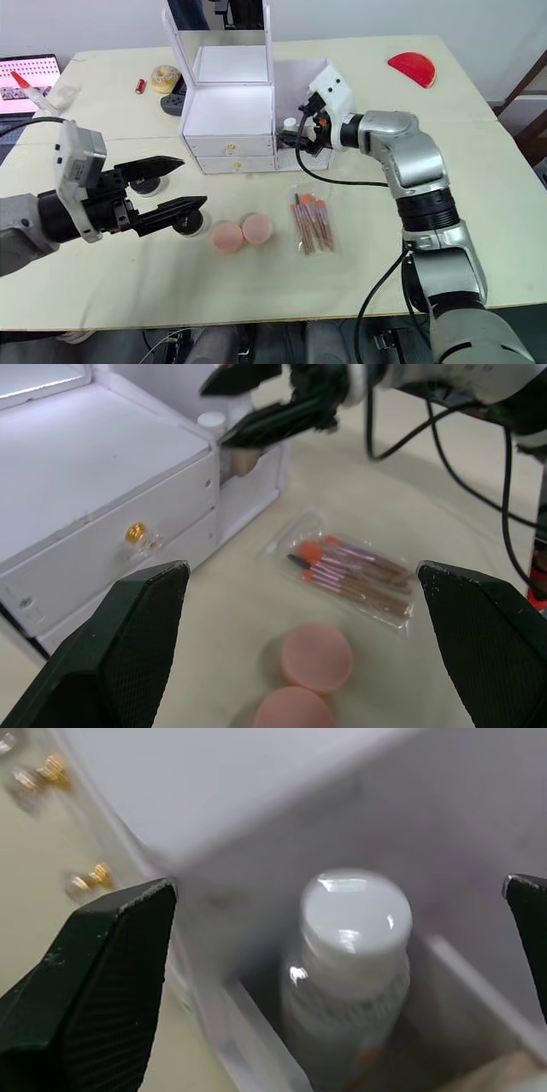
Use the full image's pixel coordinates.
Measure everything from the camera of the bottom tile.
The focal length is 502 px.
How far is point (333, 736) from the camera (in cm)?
12.8
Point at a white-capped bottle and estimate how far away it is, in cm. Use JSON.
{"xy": [346, 972], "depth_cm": 10.5}
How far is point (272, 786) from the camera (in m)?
0.12
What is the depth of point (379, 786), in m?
0.13
